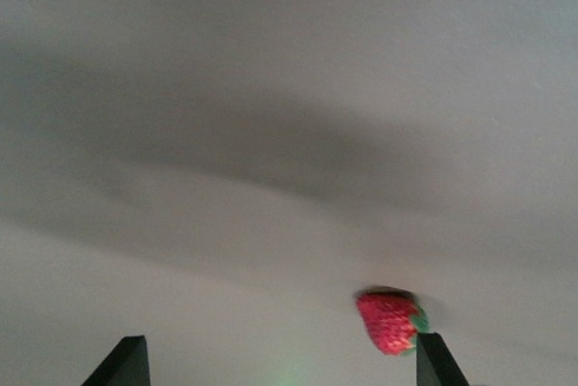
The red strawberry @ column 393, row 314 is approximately 31 millimetres in width.
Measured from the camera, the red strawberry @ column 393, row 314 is 242 millimetres away.
